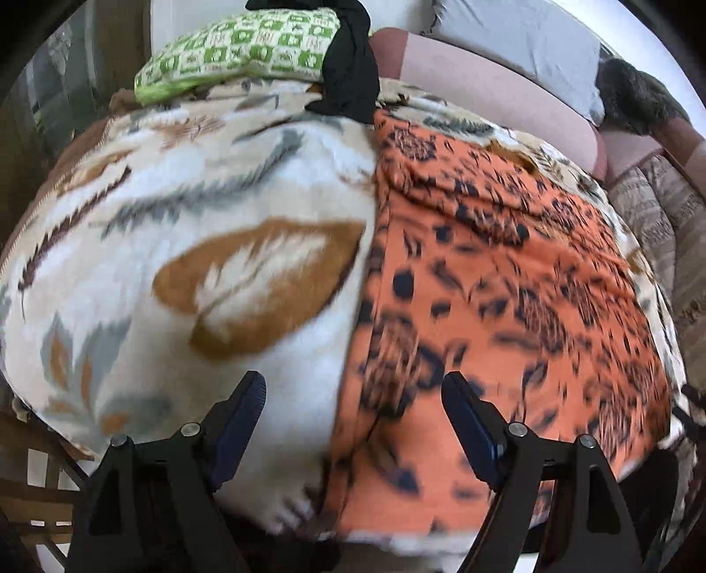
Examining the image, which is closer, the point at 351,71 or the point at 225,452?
the point at 225,452

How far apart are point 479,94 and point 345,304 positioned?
25.77 inches

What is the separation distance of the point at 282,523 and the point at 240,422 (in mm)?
78

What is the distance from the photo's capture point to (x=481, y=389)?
15.3 cm

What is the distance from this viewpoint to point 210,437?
0.07 metres

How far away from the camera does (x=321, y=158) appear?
24.5cm

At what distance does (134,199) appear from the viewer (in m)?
0.20

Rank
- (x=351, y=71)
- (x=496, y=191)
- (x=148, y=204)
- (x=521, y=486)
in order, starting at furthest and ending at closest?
(x=351, y=71) → (x=496, y=191) → (x=148, y=204) → (x=521, y=486)

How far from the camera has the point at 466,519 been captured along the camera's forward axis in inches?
4.44

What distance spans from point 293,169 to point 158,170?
0.591 ft

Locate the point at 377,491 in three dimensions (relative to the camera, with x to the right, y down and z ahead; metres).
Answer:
(0.014, 0.101, 0.119)

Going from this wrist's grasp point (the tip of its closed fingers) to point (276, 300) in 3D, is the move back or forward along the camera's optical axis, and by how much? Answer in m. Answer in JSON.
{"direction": "forward", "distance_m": 0.038}

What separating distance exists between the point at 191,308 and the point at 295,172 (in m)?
0.16

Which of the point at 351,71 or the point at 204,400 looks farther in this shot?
the point at 351,71

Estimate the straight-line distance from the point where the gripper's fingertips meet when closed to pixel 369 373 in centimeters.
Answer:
2.3

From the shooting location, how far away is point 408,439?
0.14 metres

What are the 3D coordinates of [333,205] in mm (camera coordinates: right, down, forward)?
(-16, -85, 226)

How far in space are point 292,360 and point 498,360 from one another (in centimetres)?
13.6

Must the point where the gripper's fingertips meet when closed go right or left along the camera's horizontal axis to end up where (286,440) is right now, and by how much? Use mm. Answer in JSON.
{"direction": "left", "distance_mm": 35}

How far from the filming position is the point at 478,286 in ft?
0.65

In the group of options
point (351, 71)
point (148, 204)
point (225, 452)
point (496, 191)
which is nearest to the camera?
point (225, 452)

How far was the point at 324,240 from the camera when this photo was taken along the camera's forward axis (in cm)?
20.5

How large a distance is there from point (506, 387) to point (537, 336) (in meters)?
0.06

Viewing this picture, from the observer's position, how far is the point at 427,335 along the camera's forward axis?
0.558 feet

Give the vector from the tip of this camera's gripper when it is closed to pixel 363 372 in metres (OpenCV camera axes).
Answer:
(0.007, 0.005, 0.020)

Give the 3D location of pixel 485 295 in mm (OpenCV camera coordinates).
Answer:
(104, -5, 194)
